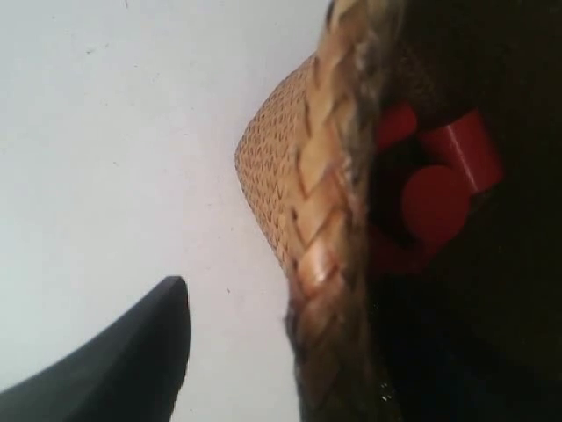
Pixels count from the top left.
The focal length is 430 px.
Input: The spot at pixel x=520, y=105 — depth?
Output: Roughly 28 cm.
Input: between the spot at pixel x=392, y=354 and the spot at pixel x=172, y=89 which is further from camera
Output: The spot at pixel x=172, y=89.
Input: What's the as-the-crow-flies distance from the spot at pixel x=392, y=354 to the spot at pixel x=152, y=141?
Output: Roughly 22 cm.
